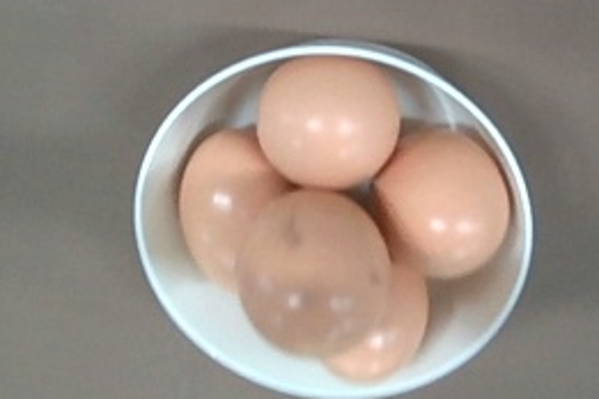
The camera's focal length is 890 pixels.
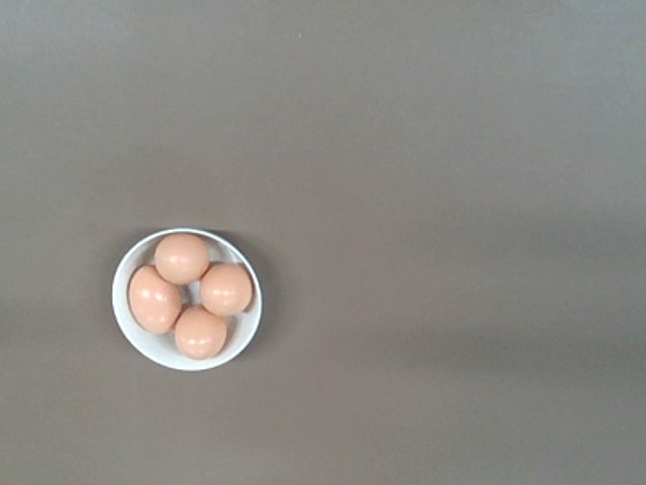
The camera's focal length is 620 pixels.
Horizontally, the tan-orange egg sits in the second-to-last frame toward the right.
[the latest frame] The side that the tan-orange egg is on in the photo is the left.
